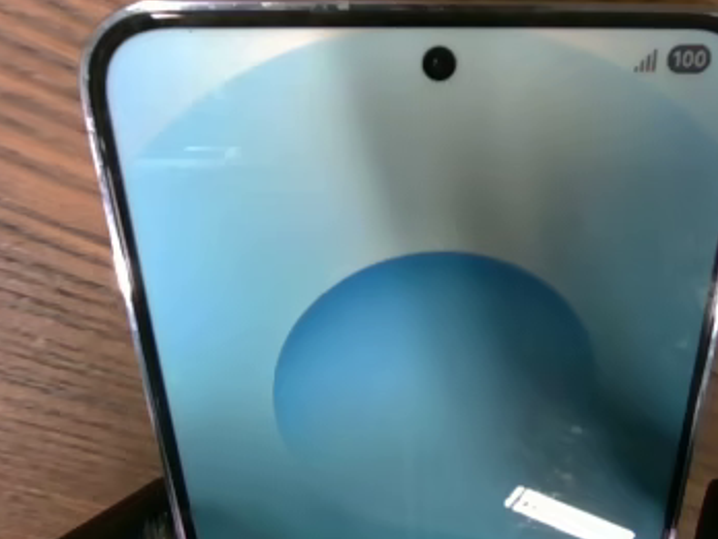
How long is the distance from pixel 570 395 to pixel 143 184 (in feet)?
0.184

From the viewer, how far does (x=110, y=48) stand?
72mm

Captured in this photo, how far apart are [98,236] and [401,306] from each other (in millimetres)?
37

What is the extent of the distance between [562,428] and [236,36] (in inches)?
2.37

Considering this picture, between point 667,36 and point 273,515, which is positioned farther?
point 273,515

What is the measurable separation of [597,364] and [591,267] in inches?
0.53

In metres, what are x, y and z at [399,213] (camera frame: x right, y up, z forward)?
(0.005, 0.006, 0.074)

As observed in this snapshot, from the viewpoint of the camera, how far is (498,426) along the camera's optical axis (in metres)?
0.084

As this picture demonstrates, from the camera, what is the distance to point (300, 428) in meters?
0.086

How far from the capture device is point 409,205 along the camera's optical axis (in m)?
0.074

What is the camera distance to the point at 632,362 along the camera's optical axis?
0.080 metres

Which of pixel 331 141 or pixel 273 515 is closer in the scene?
pixel 331 141

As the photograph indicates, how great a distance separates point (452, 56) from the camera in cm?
6.8

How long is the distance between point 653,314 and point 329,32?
4.9 centimetres

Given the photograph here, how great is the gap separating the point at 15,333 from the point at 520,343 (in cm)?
6.3

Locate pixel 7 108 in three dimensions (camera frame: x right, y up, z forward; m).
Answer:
(-0.038, 0.018, 0.079)

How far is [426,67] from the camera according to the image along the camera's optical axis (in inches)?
2.69

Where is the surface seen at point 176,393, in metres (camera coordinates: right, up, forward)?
(-0.022, -0.015, 0.086)

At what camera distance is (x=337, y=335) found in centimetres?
8.1

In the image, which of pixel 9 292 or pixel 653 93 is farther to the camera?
pixel 9 292

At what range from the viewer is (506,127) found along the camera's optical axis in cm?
6.9
